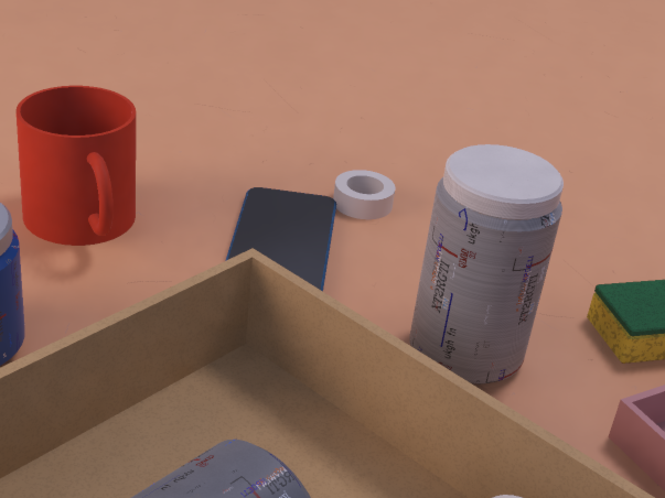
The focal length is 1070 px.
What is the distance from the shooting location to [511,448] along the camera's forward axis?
1.962 feet

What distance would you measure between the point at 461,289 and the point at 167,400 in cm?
20.1

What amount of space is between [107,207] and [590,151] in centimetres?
50.6

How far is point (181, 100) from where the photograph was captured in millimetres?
1053

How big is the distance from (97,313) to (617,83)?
70.2 centimetres

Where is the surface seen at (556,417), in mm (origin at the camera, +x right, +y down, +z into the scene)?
(148, 112, 711)

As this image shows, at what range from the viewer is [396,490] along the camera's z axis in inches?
24.99

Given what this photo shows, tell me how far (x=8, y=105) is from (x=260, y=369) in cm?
44.7

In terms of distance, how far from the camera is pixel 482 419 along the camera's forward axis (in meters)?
0.60

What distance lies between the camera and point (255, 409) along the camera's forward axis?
0.68 metres

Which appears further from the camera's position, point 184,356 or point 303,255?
point 303,255

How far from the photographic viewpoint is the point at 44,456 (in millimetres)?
627

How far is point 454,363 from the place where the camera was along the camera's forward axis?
71.6cm

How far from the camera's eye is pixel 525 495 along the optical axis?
1.979 feet

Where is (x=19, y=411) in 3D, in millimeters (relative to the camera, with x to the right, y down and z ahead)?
(-176, 91, 596)
